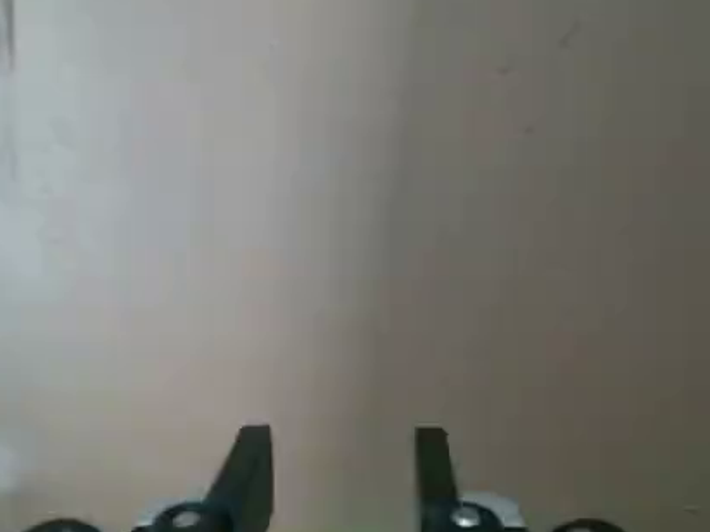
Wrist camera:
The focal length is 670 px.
The surface at (335, 301) appears at a camera distance of 24 inches.
Going straight from the surface at (137, 213) to the surface at (539, 394) covers 16 inches.
From the viewpoint of this photo, the surface at (291, 92) is 22 inches away.
The range from the camera to the surface at (47, 26) is 22 inches.
